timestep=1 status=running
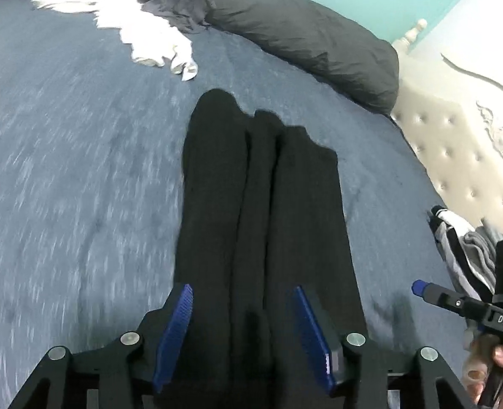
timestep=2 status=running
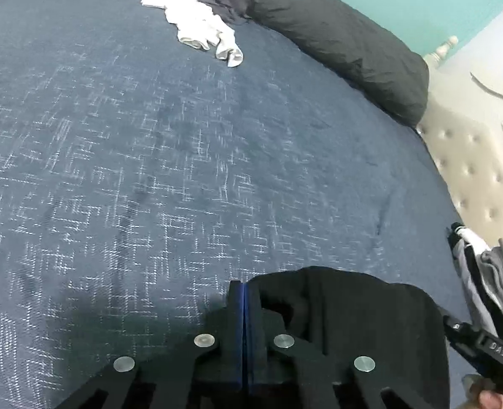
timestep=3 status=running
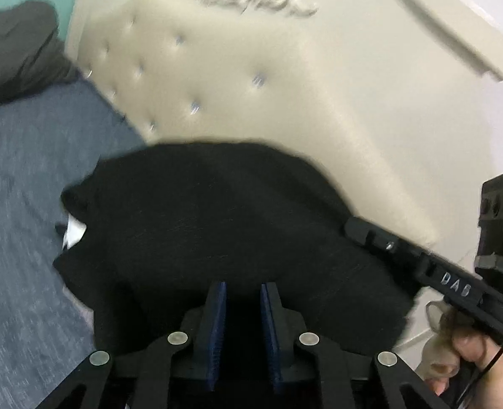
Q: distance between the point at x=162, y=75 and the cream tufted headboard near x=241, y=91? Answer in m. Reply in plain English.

roughly 0.193 meters

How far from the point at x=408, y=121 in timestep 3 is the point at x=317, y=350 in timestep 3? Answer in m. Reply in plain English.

Approximately 0.313 meters.

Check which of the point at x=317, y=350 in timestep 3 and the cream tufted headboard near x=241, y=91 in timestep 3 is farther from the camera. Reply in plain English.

That would be the cream tufted headboard near x=241, y=91 in timestep 3.

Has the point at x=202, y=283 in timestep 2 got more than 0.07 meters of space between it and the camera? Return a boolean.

True

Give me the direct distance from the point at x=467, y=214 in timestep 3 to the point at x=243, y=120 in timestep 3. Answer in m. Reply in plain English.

roughly 0.360 meters

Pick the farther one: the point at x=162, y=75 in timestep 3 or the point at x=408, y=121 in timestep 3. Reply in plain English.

The point at x=162, y=75 in timestep 3 is further.

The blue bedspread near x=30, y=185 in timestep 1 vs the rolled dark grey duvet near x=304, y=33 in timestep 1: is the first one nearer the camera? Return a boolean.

True

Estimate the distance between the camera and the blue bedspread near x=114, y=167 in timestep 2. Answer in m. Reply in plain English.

Depth: 0.172 meters.

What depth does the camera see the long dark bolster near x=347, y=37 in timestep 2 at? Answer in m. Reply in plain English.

The long dark bolster near x=347, y=37 in timestep 2 sits about 0.659 meters away.

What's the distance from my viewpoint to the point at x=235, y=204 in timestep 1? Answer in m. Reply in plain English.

It's 0.212 meters away.

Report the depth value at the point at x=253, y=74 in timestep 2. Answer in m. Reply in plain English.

Its depth is about 0.408 meters.

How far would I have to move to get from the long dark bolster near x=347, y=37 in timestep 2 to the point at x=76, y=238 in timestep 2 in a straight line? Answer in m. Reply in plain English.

I get 0.866 meters.

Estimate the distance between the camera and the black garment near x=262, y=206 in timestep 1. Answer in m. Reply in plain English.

The depth is 0.222 meters.

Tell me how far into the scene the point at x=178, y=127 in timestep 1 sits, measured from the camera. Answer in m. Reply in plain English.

Its depth is about 0.297 meters.

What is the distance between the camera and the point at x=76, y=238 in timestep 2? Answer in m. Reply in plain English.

I'd estimate 0.131 meters.

